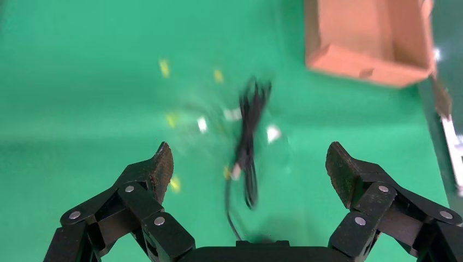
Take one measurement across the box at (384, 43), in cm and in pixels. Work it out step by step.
Physical span ≈ 19.8 cm
Edges: (305, 43), (433, 43)
Span in the image = 433 − 305 = 128 px
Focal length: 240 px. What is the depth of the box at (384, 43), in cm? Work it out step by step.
Depth = focal length × physical span ÷ span in the image = 240 × 19.8 ÷ 128 = 37.1 cm
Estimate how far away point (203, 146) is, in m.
0.283
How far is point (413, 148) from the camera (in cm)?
36.3
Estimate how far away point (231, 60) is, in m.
0.318
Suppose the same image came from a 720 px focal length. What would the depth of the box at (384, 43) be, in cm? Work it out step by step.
Depth = focal length × physical span ÷ span in the image = 720 × 19.8 ÷ 128 = 111.4 cm
